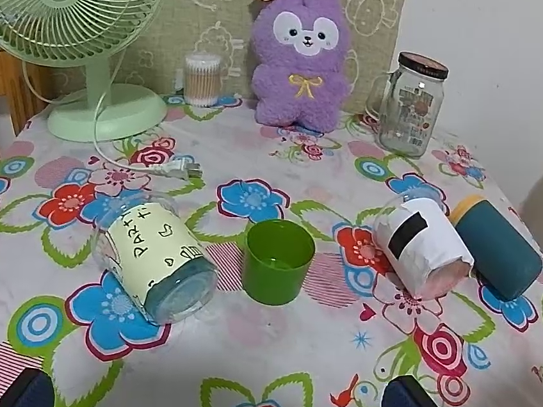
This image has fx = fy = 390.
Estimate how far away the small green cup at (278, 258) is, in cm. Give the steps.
Physical size ≈ 6.7 cm
Edges: (274, 305), (282, 219)
Size in pixels = √((282 − 274)² + (305 − 219)²) = 86 px
Distance from the camera = focal length × physical size ÷ size in pixels = 390 × 6.7 ÷ 86 = 30.4 cm
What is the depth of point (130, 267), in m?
0.258
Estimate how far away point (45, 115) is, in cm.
53.6
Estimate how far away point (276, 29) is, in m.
0.469
